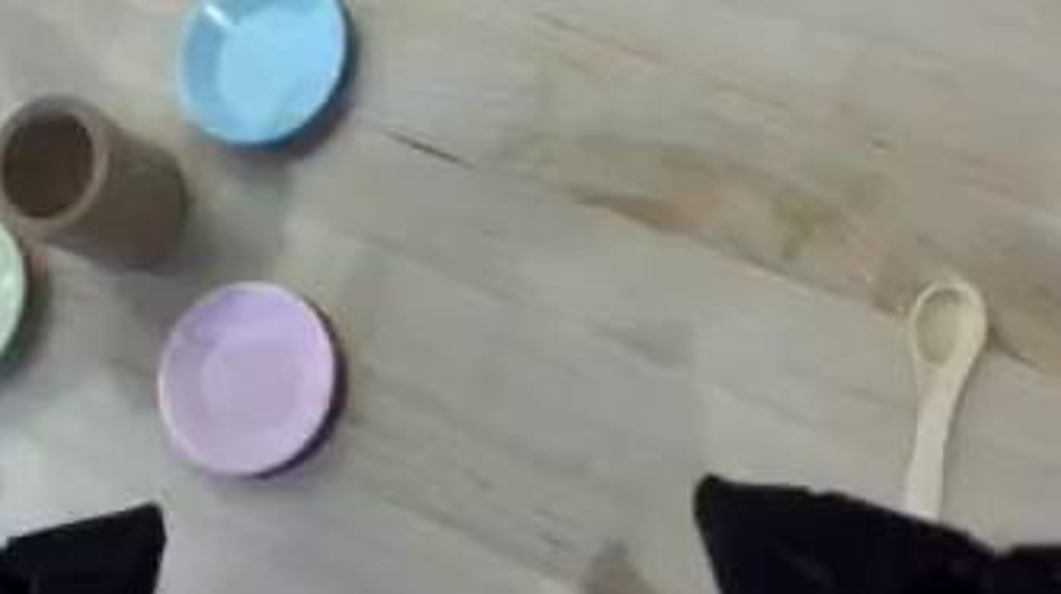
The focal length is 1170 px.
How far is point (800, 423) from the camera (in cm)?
41.5
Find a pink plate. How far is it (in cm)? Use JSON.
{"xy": [247, 372], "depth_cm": 48.0}
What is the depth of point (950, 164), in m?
0.41
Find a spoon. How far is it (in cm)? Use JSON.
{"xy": [937, 394], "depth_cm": 39.8}
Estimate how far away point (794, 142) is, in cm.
42.8
